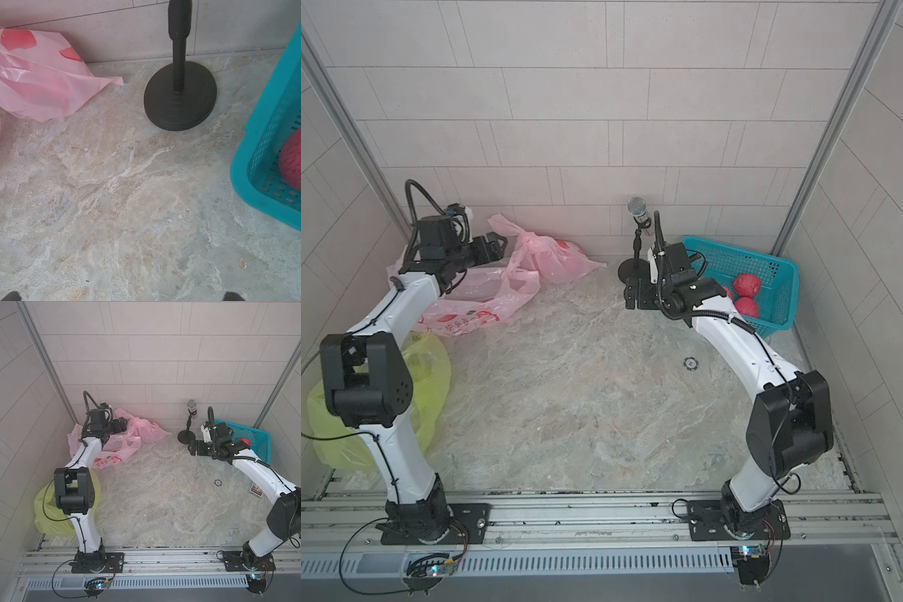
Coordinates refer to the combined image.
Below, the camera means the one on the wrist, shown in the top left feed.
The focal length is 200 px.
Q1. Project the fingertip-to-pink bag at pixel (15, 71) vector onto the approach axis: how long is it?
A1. 10.6 inches

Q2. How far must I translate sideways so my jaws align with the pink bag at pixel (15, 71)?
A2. 6.2 inches to the left

